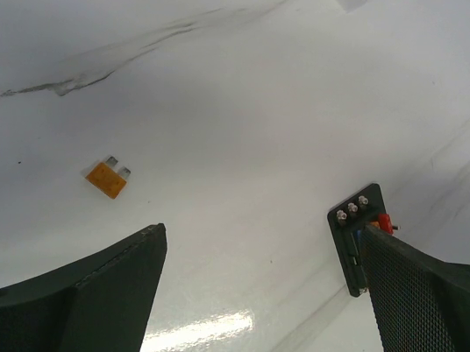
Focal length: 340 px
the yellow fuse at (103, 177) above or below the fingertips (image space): Above.
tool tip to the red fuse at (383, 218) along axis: 8.3 cm.
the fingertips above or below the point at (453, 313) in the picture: Above.
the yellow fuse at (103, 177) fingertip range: 9.5 cm.
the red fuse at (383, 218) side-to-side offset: Right: 10.9 cm.
